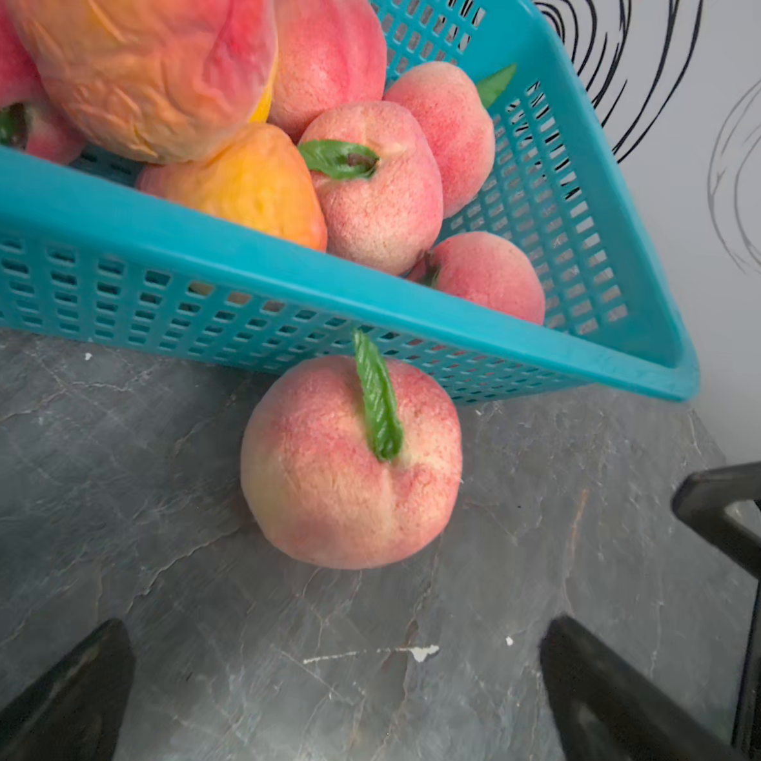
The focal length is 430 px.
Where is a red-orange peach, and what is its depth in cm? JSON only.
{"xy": [333, 44], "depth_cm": 21.2}
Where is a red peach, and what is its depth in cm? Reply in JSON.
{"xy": [350, 512], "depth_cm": 12.9}
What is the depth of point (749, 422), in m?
0.455
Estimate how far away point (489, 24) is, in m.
0.276
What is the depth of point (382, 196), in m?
0.193
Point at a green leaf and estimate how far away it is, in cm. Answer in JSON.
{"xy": [385, 431], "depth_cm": 13.8}
